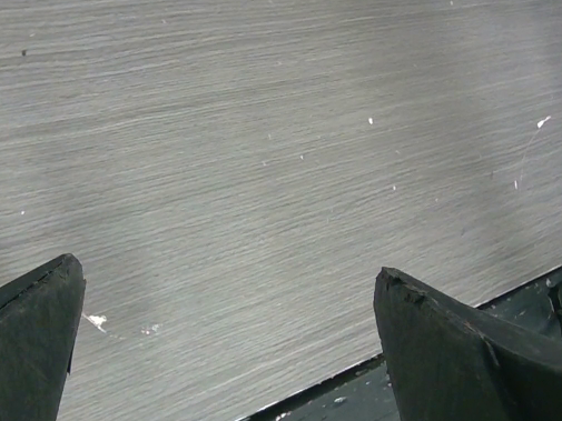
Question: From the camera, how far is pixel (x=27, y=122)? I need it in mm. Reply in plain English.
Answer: In this image, the depth of pixel (x=27, y=122) is roughly 295 mm.

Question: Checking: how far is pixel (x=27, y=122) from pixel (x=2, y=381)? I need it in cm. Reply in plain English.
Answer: Straight-line distance, pixel (x=27, y=122) to pixel (x=2, y=381): 24.8 cm.

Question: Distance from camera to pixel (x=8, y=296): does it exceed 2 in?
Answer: yep

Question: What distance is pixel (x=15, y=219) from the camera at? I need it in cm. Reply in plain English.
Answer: The depth of pixel (x=15, y=219) is 28.6 cm.

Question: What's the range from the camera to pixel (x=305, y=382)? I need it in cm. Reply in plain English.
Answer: From the lens, pixel (x=305, y=382) is about 37.0 cm away.

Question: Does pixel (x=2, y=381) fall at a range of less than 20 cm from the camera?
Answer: yep

